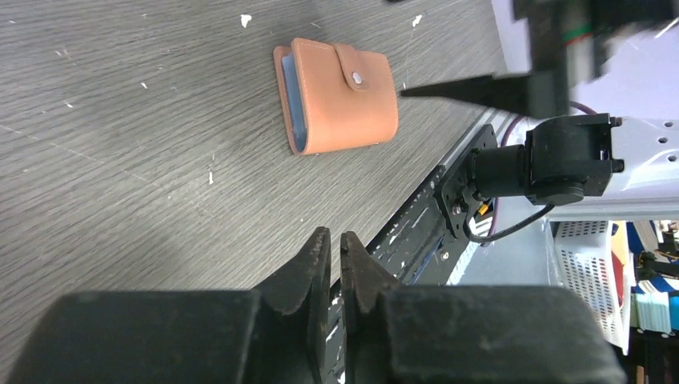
Prompt: fingertips to the wallet, forward component along the tool axis only?
Response: 135 mm

